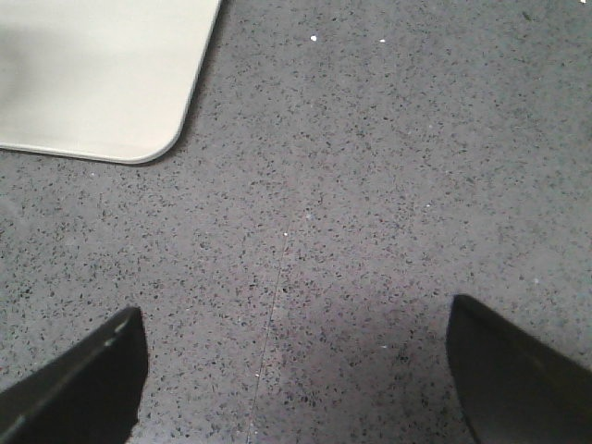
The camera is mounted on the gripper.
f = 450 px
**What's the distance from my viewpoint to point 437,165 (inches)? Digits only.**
12.9

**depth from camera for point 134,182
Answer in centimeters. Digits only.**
34.1

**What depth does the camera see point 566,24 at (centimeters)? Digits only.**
37.6

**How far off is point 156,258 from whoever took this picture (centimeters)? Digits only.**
31.3

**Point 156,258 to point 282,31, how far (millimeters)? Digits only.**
224

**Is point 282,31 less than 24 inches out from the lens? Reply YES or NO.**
YES.

